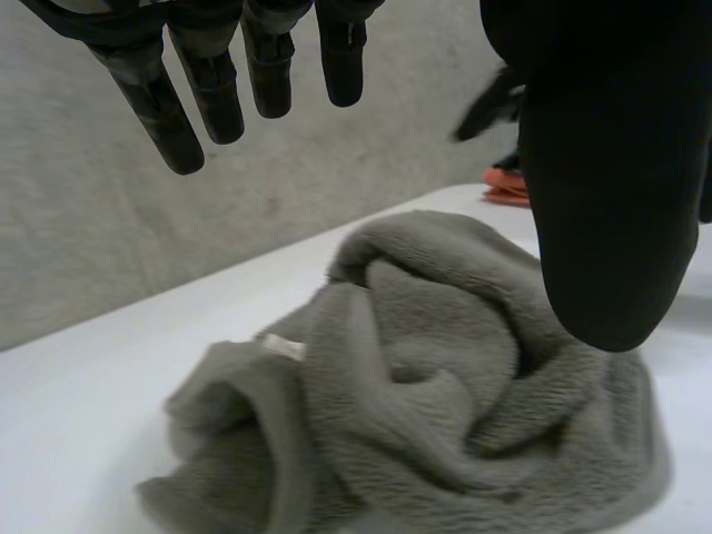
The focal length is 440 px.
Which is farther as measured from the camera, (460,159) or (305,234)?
(460,159)

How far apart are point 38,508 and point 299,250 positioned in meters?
0.480

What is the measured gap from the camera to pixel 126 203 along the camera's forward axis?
0.574 meters

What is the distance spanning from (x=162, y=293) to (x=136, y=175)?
0.166m

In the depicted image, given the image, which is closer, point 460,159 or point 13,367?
point 13,367

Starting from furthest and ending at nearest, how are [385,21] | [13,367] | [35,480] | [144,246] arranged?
[385,21] → [144,246] → [13,367] → [35,480]

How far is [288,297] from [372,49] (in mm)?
524

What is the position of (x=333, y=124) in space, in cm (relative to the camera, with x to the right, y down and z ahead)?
(-4.2, -25.7, 76.5)

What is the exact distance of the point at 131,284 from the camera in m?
0.594

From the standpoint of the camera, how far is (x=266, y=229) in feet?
2.335

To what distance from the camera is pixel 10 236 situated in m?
0.501

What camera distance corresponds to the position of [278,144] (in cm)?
70.4

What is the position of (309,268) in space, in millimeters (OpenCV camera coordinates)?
(-63, -3, 588)

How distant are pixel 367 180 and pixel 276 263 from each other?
0.283 m

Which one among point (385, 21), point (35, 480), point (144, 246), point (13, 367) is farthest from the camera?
point (385, 21)

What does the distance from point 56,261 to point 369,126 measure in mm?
550

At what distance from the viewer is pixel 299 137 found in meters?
0.727

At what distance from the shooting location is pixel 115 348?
45.4 cm

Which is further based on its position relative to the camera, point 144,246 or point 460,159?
point 460,159

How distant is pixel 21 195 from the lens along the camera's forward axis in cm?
50.2

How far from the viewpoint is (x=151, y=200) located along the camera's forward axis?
59.4 cm

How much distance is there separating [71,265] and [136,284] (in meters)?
0.081

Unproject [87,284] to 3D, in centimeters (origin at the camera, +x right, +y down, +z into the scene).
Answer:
(-34.8, 1.7, 56.0)
